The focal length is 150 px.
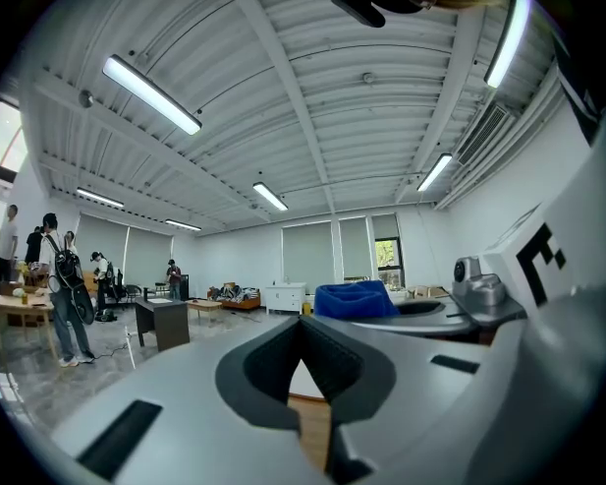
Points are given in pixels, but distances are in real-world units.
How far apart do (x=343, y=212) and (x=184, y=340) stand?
449.8 centimetres

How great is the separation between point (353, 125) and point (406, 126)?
792mm

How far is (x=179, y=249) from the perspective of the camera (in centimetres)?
448.1

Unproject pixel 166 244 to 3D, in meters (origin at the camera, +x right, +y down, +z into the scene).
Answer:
(-4.780, 0.062, 4.103)

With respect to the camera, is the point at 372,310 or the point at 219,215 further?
the point at 219,215

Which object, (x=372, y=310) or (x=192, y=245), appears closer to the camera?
(x=372, y=310)

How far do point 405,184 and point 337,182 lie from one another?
1.451 meters

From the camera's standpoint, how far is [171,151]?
152.0 cm

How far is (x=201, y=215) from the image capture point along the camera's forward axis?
408.3 centimetres

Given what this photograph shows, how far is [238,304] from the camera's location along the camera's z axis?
148.35 inches

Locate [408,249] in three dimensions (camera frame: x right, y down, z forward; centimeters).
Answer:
(283.9, 18.2, 356.3)

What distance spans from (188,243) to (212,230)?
4.177 feet

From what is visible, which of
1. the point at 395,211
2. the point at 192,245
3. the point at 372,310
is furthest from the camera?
the point at 192,245

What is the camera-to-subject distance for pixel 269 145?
1.919 meters

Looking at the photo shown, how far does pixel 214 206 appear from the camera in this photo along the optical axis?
3.578m

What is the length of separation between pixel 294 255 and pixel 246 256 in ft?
5.198

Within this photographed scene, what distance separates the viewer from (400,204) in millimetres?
3620

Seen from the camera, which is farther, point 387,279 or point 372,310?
point 387,279

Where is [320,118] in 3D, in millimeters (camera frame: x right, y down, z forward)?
(230, -1553, 1548)

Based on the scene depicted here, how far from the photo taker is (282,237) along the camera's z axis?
14.876ft

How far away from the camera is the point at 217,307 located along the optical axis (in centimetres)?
289.5

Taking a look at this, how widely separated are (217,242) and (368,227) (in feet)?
16.500

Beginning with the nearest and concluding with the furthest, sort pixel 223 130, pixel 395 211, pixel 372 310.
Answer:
pixel 372 310
pixel 223 130
pixel 395 211
